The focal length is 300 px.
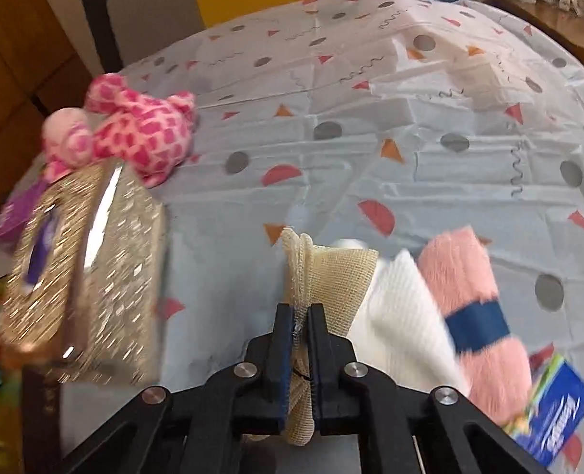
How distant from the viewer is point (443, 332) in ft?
0.45

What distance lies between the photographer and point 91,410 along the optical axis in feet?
0.62

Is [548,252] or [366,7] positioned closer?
[548,252]

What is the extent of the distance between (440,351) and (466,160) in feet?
0.62

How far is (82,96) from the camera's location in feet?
3.51

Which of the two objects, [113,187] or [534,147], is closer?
[113,187]

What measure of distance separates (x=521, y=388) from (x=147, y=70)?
803mm

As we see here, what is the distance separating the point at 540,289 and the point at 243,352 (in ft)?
0.76

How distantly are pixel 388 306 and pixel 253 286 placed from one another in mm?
117

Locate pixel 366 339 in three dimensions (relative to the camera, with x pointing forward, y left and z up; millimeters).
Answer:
(137, -36, -51)

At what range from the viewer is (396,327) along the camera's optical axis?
0.14 metres

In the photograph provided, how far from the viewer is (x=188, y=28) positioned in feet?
2.25

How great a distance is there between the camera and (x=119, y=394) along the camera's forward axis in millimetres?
196

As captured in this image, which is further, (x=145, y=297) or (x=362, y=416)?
(x=145, y=297)

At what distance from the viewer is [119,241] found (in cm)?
18.5

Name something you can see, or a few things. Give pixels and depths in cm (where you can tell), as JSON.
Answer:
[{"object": "cream waffle-knit cloth", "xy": [330, 273], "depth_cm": 13.8}, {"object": "pink spotted plush toy", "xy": [132, 128], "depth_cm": 25.6}, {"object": "white ribbed cloth", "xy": [406, 315], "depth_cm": 13.7}, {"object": "pale patterned tablecloth", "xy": [401, 128], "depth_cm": 26.4}, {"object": "blue band", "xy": [479, 326]}]

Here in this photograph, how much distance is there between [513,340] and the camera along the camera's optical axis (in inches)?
4.94

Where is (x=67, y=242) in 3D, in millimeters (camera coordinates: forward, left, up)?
(155, 150, -4)
